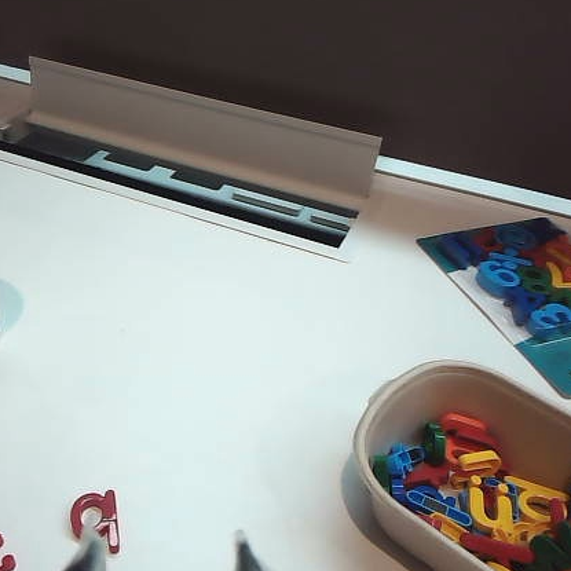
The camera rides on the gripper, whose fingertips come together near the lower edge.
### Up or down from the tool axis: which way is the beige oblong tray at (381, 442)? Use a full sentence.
In the gripper frame, pointing straight at the beige oblong tray at (381, 442) requires the gripper to move down.

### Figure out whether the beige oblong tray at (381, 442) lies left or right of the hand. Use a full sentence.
Relative to the gripper, the beige oblong tray at (381, 442) is on the right.

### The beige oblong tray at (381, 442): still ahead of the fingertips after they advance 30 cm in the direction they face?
no

